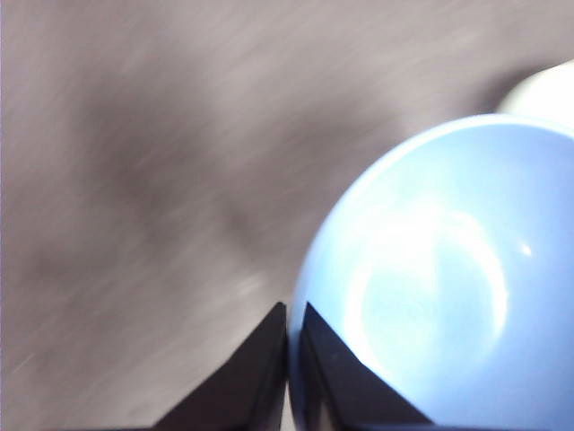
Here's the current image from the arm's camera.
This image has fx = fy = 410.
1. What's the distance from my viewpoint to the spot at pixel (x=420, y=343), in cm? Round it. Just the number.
16
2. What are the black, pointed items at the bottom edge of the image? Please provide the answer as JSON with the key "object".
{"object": "gripper fingers"}
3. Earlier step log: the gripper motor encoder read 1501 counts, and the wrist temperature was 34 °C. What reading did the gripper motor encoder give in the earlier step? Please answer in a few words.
1501 counts
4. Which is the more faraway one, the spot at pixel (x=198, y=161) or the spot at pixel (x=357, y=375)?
spot at pixel (x=198, y=161)
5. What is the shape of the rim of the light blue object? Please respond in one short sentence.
The rim is rounded.
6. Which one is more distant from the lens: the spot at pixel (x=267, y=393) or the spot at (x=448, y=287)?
spot at (x=448, y=287)
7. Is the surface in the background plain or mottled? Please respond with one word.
Mottled
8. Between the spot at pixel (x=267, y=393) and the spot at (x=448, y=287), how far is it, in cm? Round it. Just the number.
11
